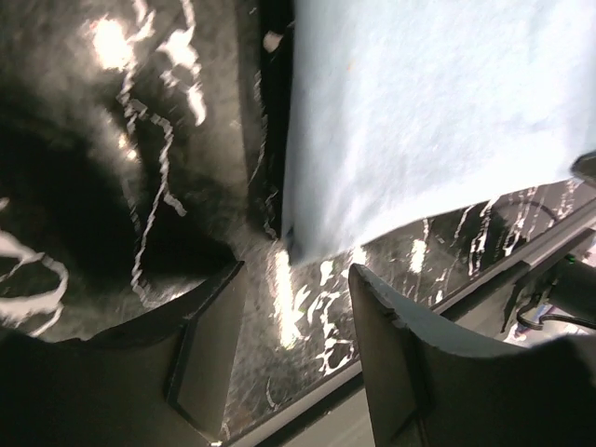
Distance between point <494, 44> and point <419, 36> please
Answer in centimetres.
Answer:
About 5.7 centimetres.
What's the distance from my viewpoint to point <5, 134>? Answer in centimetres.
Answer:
About 8.9 centimetres.
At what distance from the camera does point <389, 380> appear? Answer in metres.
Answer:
About 0.091 metres.
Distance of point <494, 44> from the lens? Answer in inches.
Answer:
About 6.7 inches.
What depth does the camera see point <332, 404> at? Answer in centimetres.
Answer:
About 26.0 centimetres.
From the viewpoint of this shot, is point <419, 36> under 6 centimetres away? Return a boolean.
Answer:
False
